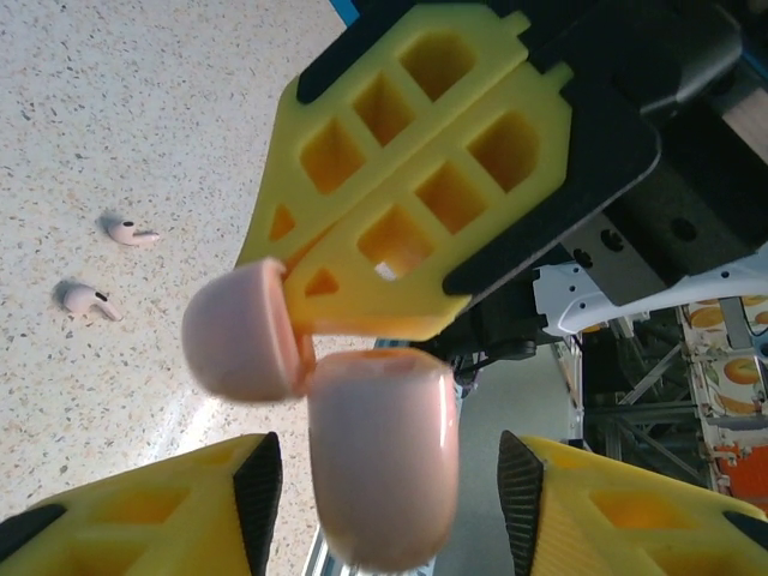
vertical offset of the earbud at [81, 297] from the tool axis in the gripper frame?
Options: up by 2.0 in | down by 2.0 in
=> down by 2.0 in
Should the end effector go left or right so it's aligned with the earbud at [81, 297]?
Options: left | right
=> left
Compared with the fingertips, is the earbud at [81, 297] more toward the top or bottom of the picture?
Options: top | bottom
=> top
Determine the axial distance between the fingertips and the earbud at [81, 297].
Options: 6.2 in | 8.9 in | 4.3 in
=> 6.2 in
